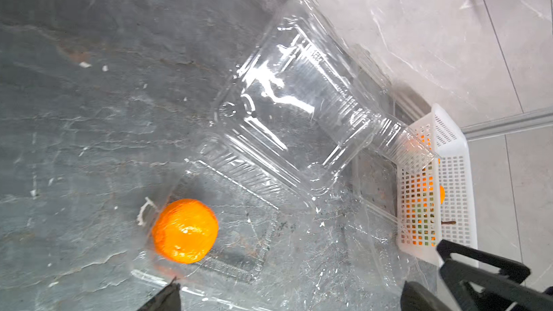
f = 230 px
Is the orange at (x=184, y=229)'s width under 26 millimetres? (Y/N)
N

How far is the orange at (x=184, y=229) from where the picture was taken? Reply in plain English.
That's 205 millimetres.

